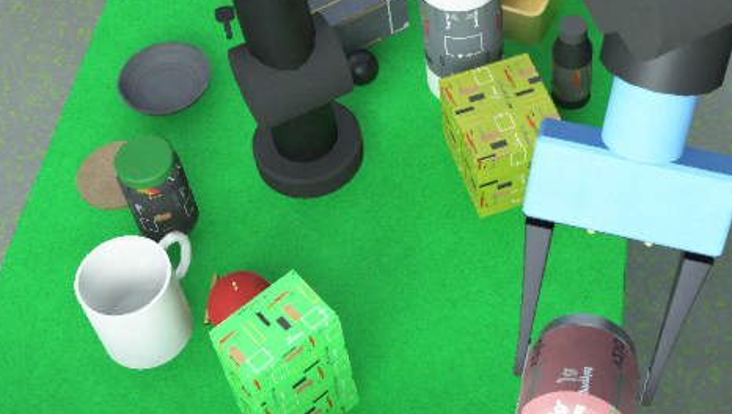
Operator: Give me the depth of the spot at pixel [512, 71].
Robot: Approx. 1.34 m
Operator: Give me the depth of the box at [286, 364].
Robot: Approx. 1.11 m
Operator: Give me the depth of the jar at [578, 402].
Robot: Approx. 0.78 m
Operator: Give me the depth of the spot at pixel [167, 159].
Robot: Approx. 1.30 m
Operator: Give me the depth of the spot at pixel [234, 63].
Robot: Approx. 1.29 m
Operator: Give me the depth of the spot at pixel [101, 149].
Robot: Approx. 1.46 m
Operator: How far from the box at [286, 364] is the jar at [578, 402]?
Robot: Approx. 0.38 m
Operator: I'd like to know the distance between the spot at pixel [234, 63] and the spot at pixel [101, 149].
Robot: Approx. 0.25 m
